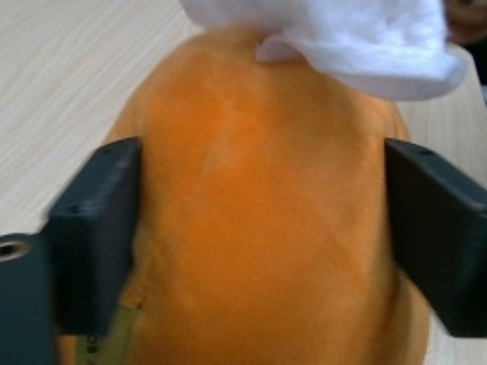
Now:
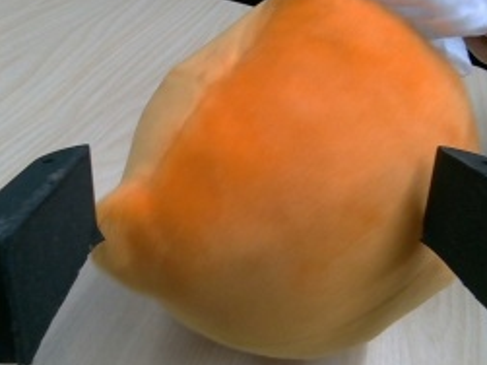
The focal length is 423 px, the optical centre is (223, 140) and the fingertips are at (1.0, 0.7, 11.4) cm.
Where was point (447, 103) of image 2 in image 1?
[382, 104]
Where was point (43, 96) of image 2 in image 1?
[17, 113]
